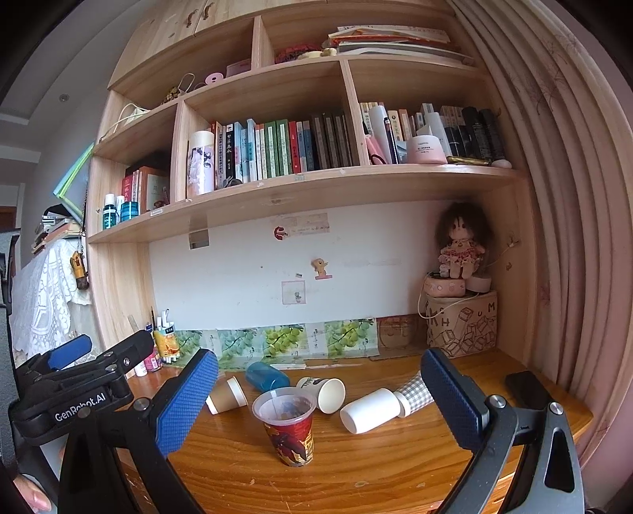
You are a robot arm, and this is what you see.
I want to know how far the spot at pixel (459, 416) is from the camera. Use cm.
6.8cm
Give the depth of the spot at pixel (512, 169) relative to the camera. Use cm.
36.0cm
Compute the depth of the spot at pixel (198, 331) in camera coordinates. Use cm.
77.1cm
Nearer to camera: the spot at pixel (332, 84), or the spot at pixel (146, 282)?
the spot at pixel (332, 84)
Depth reading at the spot at pixel (421, 297) (cm)?
69.7cm
What's the distance between the spot at pixel (421, 297) and the spot at pixel (459, 416) (cm)?
67.9cm
